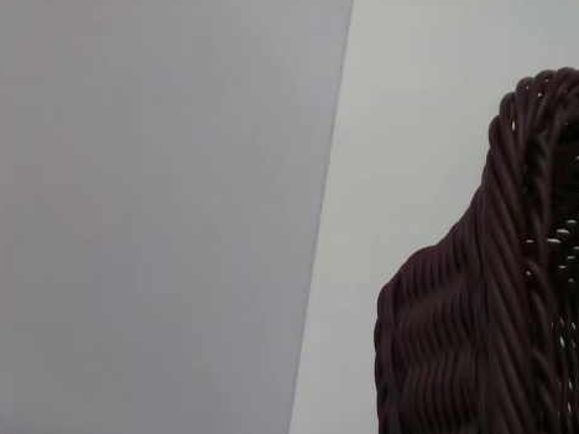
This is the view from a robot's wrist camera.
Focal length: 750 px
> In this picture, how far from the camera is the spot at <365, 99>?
0.481 m
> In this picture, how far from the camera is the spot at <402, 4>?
0.490 m
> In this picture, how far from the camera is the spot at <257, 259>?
0.452 m
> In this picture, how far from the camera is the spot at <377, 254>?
0.439 m
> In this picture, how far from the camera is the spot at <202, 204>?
0.420 m
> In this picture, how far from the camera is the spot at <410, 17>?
0.484 m
